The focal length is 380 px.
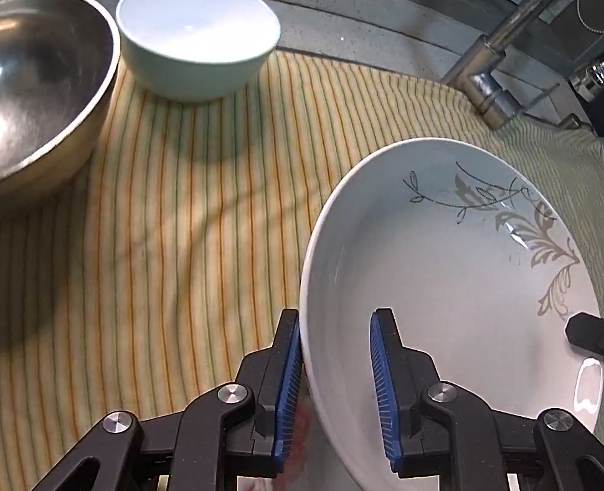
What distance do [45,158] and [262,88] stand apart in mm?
183

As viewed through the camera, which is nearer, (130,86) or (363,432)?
(363,432)

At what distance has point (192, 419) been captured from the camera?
0.073 meters

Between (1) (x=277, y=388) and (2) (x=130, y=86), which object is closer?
(1) (x=277, y=388)

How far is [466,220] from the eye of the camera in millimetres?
186

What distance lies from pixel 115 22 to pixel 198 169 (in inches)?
4.07

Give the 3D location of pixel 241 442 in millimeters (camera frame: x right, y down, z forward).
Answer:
(-13, 41, 72)

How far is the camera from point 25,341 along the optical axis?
155 mm

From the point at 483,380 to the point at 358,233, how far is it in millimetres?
96

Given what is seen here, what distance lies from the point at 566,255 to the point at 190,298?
0.691 feet

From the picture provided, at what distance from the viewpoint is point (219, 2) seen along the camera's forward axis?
0.731 ft

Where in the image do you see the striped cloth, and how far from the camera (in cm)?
(159,256), 19.8 cm

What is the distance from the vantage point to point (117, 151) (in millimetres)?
211

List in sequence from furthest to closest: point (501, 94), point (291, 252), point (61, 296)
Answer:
point (501, 94), point (291, 252), point (61, 296)

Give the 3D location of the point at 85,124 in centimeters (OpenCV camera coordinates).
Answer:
(-9.6, -5.0, 14.3)

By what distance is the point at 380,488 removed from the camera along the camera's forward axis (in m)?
0.099

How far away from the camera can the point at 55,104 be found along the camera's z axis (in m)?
0.171

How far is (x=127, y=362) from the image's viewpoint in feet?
0.564

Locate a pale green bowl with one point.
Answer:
(199, 47)
